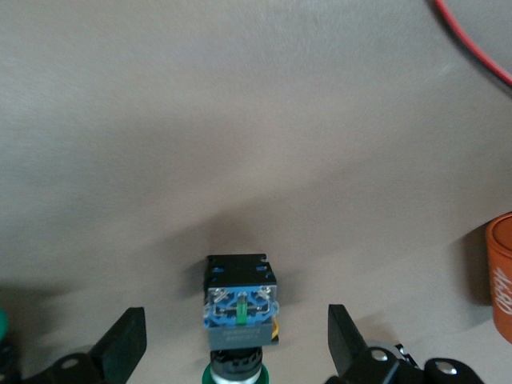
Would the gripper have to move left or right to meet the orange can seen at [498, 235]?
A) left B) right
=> B
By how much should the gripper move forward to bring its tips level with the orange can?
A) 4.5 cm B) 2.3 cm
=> B
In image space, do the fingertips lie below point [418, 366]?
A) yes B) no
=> B
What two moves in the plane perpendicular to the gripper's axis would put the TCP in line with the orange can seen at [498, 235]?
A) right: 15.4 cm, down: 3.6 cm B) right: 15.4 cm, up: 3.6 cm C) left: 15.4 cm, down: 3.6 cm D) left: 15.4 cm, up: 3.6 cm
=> B
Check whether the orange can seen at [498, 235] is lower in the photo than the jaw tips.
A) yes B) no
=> B
